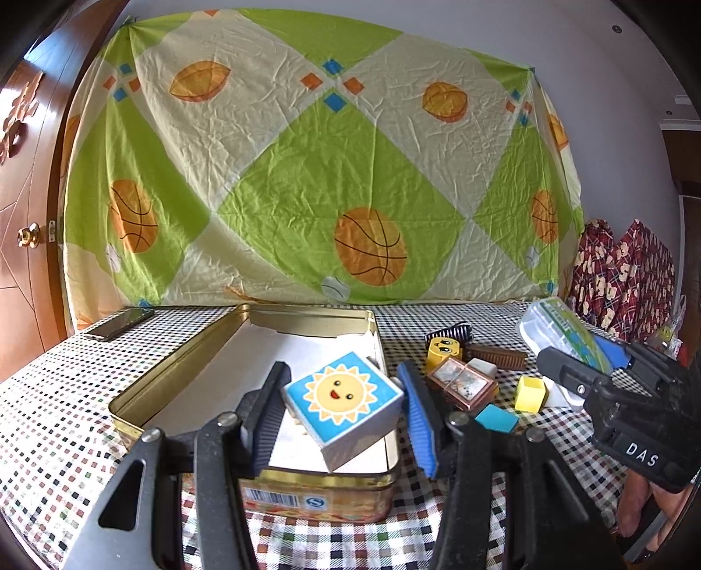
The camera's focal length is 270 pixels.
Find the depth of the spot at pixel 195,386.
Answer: 23.4 cm
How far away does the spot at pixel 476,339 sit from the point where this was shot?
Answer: 40.9 cm
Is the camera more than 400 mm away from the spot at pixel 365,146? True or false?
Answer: true
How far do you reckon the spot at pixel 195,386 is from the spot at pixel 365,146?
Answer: 50.3 cm
